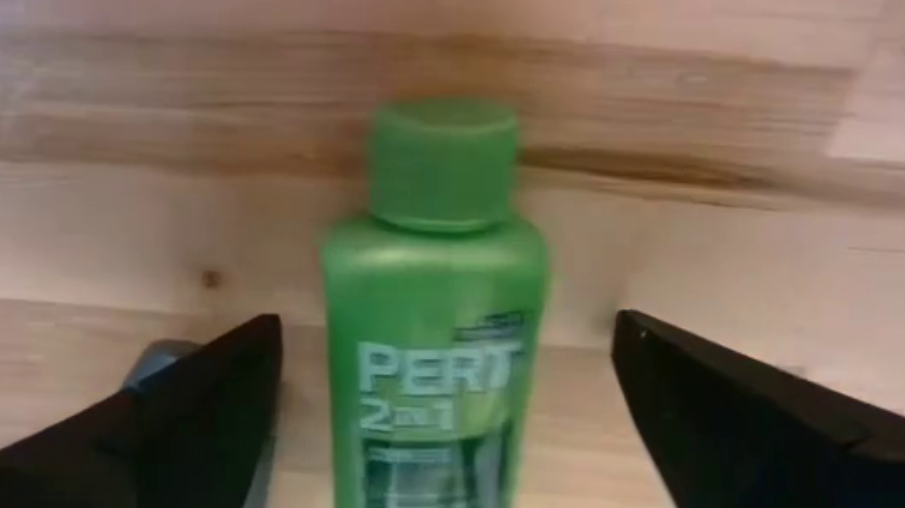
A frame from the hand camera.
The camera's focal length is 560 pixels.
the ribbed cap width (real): 0.022m.
